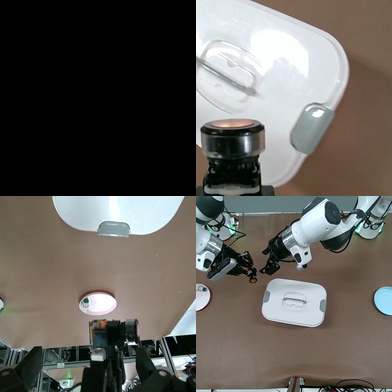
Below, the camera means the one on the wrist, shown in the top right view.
(1) At what distance from the camera does the switch at (233, 143) appear, in cm? Leave out the unit.
Solution: 12.6
(2) please estimate depth for the point at (352, 82)
Give it in cm. Leave out the unit.
Solution: 49.4
(3) Depth reading at the point at (246, 28), in cm? Leave out the unit.
Solution: 40.2
(4) For this image, determine the depth of the point at (208, 52). Give it in cm. Leave out the unit.
Solution: 42.4
(5) Tell me: the point at (266, 58) or the point at (339, 149), which is nearer the camera?
Solution: point at (266, 58)
(6) Estimate the distance that separates the point at (246, 28) and the switch at (233, 143). Give it in cm. Leave out the unit.
Solution: 30.6
(7) Quick one: depth of the point at (262, 107), in cm? Leave out the unit.
Solution: 37.6
